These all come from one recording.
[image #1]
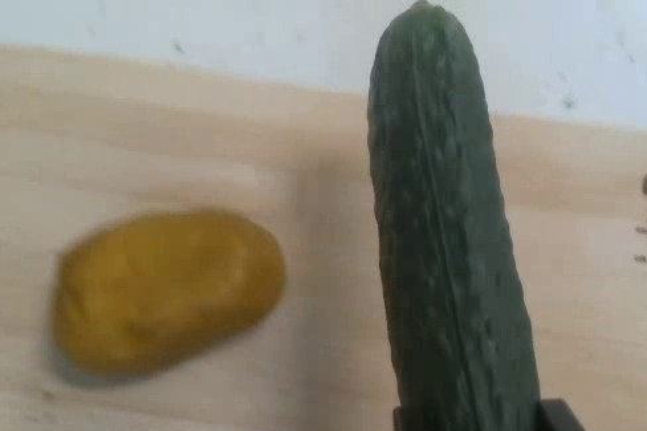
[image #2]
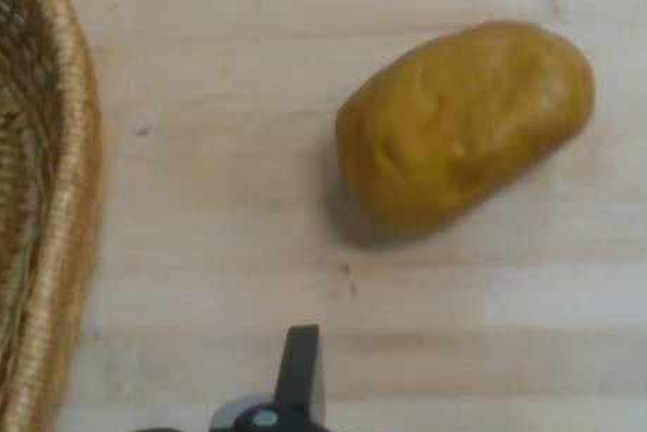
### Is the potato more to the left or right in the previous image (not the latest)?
left

